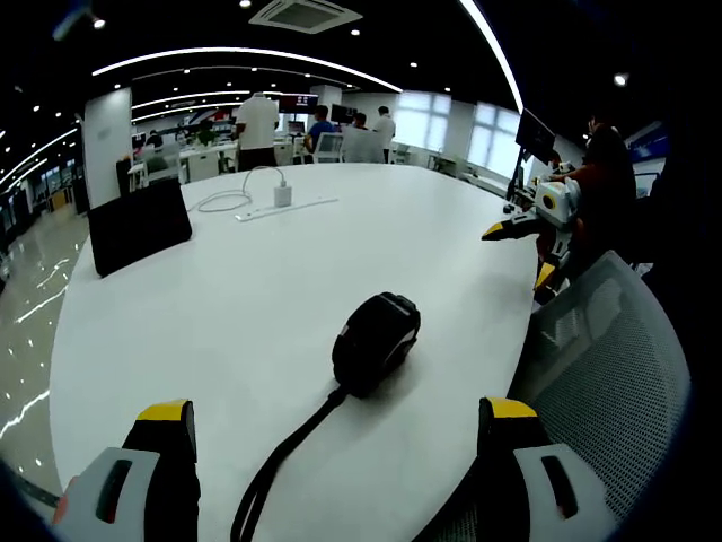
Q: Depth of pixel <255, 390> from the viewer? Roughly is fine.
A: 20 cm
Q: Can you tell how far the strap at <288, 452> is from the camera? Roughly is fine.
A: 16 cm
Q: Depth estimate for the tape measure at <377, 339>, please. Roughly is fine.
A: 18 cm
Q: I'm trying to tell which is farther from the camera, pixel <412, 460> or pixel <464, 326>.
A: pixel <464, 326>
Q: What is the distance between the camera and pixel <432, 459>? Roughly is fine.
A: 16 cm
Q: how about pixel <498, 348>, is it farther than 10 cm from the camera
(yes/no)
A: yes
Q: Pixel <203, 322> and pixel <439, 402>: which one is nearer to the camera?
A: pixel <439, 402>
